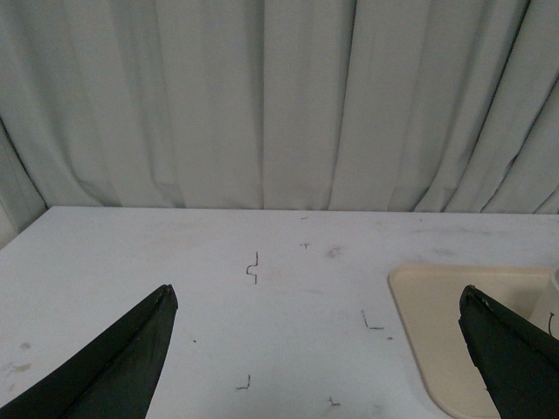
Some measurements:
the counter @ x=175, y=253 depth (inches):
21.0
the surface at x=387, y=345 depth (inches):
15.5
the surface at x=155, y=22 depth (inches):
18.2
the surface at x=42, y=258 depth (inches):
20.4
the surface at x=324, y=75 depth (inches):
19.2
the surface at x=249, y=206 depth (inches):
25.1
